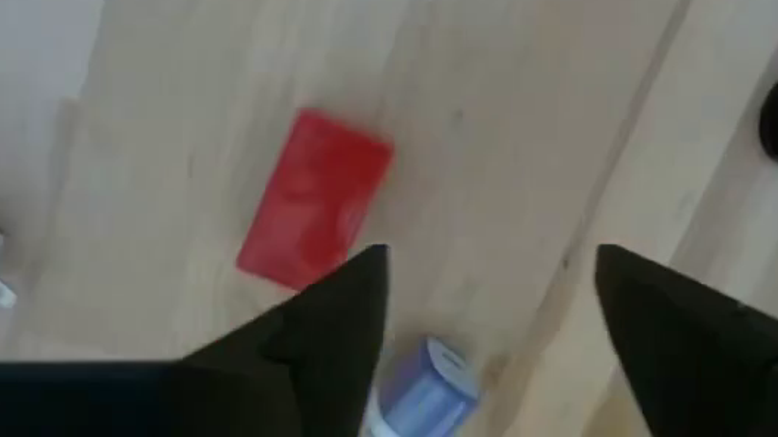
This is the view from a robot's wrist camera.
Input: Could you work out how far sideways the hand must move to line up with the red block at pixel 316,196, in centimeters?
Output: 5.3 cm to the left
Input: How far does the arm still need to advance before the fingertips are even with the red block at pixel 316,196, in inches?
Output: 1.9 in
